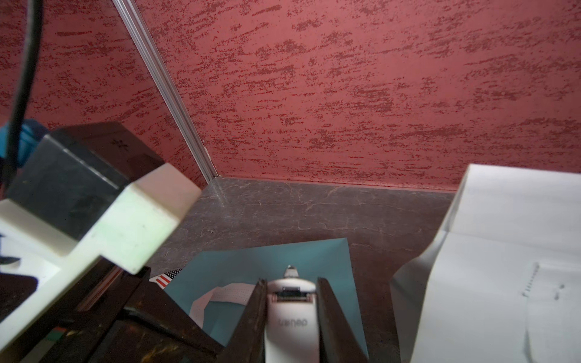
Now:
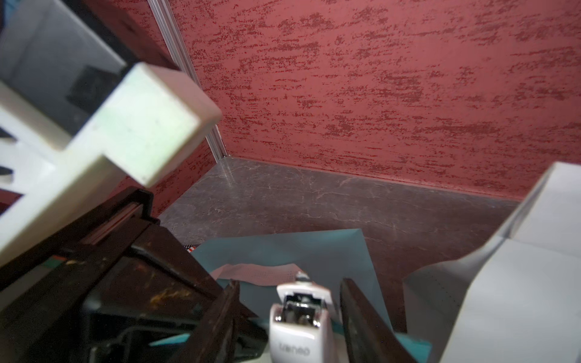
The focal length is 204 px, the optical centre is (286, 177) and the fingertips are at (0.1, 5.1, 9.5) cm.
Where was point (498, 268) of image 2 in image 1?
[447, 259]
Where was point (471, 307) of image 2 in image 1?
[433, 295]
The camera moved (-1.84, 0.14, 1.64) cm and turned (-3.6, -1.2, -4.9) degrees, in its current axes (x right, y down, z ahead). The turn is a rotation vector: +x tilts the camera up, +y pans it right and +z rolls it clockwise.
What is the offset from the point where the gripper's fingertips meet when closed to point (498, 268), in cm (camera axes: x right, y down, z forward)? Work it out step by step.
Match in image 1: (447, 259)
Lens distortion: small
Without the rotation = (447, 259) rotated by (3.6, 1.2, 4.9) degrees = (443, 259)
Shift in x = 443 - 498 = -55 px
Pixels from centre = 443 - 286 = 157 px
Depth = (focal length * move right - pixels from centre * move ahead) / shift = (204 * (-1.84) - 157 * 1.64) / (-55) = (-375.36 - 257.48) / (-55) = -632.84 / (-55) = 11.5 cm
Right of the camera ≈ 11.9 cm
Down from the camera ≈ 4.8 cm
Offset = (right, down, depth) - fingertips = (11.9, 4.8, 11.5) - (0.1, 5.1, 9.5) = (11.8, -0.3, 2.0) cm
Between the fingers? no
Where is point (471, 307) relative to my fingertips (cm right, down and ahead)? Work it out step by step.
Match in image 1: (433, 295)
Lens distortion: small
Without the rotation = (433, 295) rotated by (3.6, 1.2, 4.9) degrees = (424, 292)
Shift in x = 424 - 471 = -47 px
Pixels from centre = 424 - 286 = 138 px
Depth = (focal length * move right - pixels from centre * move ahead) / shift = (204 * (-1.84) - 138 * 1.64) / (-47) = (-375.36 - 226.32) / (-47) = -601.68 / (-47) = 12.8 cm
Right of the camera ≈ 11.6 cm
Down from the camera ≈ 7.6 cm
Offset = (right, down, depth) - fingertips = (11.6, 7.6, 12.8) - (0.1, 5.1, 9.5) = (11.5, 2.5, 3.3) cm
Between the fingers? no
